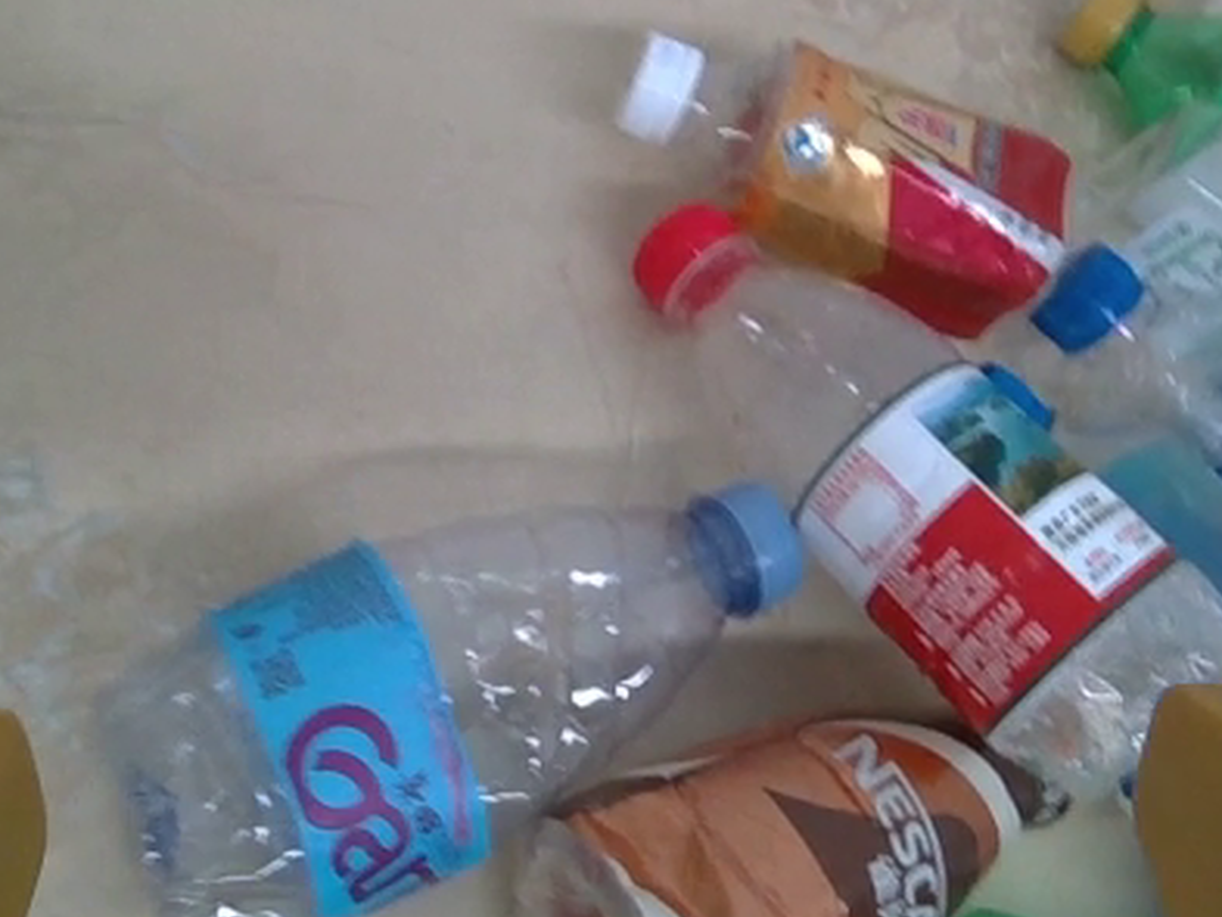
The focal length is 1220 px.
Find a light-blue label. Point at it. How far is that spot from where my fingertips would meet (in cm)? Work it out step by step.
Where the fingertips would meet: at (576, 745), depth ≈ 9.4 cm
Light-blue label: at (427, 732), depth ≈ 24.3 cm
Forward = object depth - fingertip depth = 24.3 - 9.4 = 14.9 cm
Right of the fingertips ≈ -2.9 cm
Down from the fingertips ≈ 5.2 cm
Distance = √(forward² + right² + down²) = √(14.9² + (-2.9)² + 5.2²) = 16.0 cm
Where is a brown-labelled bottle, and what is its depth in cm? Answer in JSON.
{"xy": [782, 875], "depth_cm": 24.1}
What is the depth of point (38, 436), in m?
0.29
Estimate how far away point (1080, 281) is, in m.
0.36
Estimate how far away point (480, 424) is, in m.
0.33
